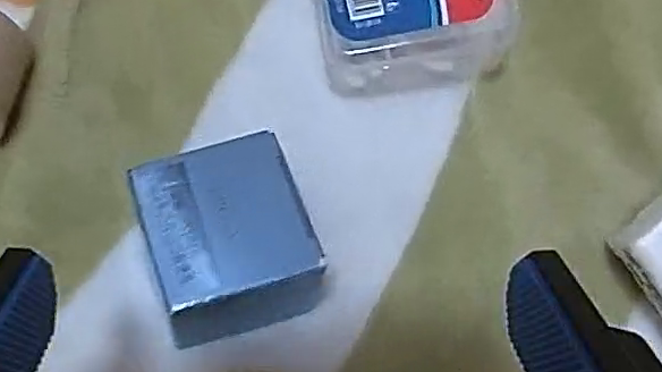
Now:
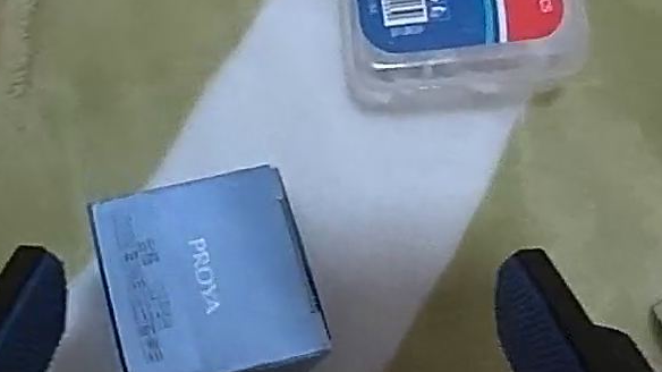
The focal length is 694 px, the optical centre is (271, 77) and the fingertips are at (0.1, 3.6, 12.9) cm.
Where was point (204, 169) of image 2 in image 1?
[216, 138]
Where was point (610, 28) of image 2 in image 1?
[541, 13]
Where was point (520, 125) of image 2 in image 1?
[473, 97]
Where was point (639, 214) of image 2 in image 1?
[584, 161]
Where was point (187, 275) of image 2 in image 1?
[209, 215]
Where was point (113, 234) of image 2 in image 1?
[149, 190]
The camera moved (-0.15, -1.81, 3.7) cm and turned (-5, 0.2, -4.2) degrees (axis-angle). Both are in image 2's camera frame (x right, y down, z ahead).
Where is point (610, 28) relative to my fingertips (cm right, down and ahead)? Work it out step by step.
In image 1: (541, 13)
Lens distortion: too large to triangulate
Depth ≈ 15.6 cm
Right of the camera ≈ 8.3 cm
Down from the camera ≈ -1.2 cm
Offset = (right, down, depth) - fingertips = (8.3, -1.2, 15.6) - (0.1, 3.6, 12.9) = (8.2, -4.8, 2.7) cm
Is that point where the fingertips would close? no
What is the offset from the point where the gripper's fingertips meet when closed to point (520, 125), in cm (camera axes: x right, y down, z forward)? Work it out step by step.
In image 1: (473, 97)
Lens distortion: small
With the camera's turn undone = (473, 97) rotated by (5, -0.2, 4.2) degrees = (471, 51)
Shift in y = 51 - 125 = -74 px
Pixels from centre = 51 - 77 = -26 px
Depth = (focal length × move down - pixels from centre × move ahead) / shift = (694 × (-1.81) - (-26) × 3.7) / (-74) = (-1256.14 - (-96.2)) / (-74) = -1159.94 / (-74) = 15.7 cm
Right of the camera ≈ 5.9 cm
Down from the camera ≈ 1.1 cm
Offset = (right, down, depth) - fingertips = (5.9, 1.1, 15.7) - (0.1, 3.6, 12.9) = (5.8, -2.5, 2.8) cm
Is that point where the fingertips would close? no
